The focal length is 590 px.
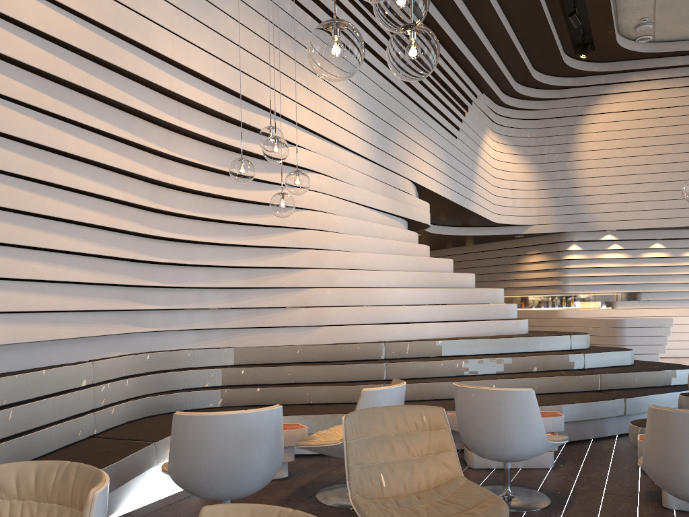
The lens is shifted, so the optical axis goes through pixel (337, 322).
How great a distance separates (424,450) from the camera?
2.90 m

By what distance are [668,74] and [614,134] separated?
4.62 ft

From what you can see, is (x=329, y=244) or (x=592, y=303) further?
(x=592, y=303)

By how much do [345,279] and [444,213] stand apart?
17.7ft

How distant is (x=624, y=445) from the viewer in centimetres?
519

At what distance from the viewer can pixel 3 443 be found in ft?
10.7

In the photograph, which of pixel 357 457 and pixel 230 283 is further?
pixel 230 283

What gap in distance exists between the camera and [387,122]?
276 inches

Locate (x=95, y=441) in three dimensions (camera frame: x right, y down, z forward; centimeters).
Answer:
(-164, 81, 402)

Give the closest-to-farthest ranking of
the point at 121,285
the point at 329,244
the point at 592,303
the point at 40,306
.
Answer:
the point at 40,306 → the point at 121,285 → the point at 329,244 → the point at 592,303

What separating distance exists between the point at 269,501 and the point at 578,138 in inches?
431

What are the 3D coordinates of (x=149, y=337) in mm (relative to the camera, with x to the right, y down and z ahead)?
(-1566, 124, 4928)

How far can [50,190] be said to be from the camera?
133 inches

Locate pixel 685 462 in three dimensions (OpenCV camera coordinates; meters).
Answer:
(1.60, 0.64, 2.74)

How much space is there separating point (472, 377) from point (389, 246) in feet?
5.61

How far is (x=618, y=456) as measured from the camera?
486 cm

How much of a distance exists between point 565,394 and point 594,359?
2.61ft

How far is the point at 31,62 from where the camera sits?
10.0 ft

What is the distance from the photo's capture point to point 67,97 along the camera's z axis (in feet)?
10.9

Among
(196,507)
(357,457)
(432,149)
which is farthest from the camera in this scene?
(432,149)

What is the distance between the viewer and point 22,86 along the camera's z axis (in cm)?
306

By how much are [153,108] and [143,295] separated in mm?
1431

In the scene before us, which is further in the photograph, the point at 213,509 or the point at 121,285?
the point at 121,285
